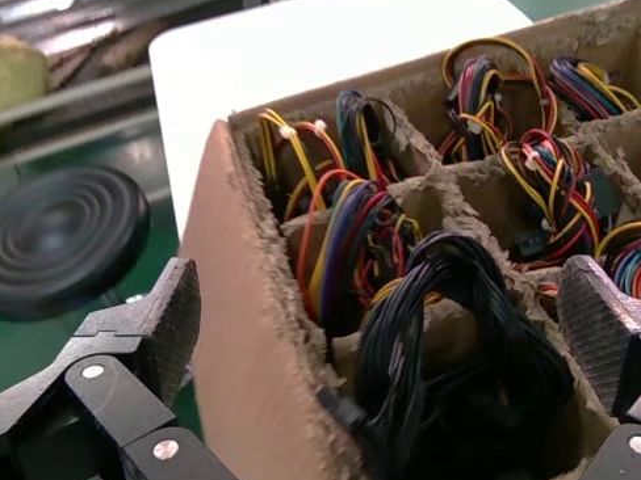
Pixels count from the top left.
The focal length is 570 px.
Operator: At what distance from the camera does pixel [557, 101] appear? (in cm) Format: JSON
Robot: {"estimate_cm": 33.0}
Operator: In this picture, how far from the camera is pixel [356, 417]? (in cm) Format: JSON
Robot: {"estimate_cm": 19.5}
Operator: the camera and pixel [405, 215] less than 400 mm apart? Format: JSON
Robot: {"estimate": true}
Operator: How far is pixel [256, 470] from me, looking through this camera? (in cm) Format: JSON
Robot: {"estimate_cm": 24.2}
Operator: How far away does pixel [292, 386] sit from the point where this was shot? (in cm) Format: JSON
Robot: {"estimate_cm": 21.2}
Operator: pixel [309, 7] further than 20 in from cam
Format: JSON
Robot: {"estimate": true}
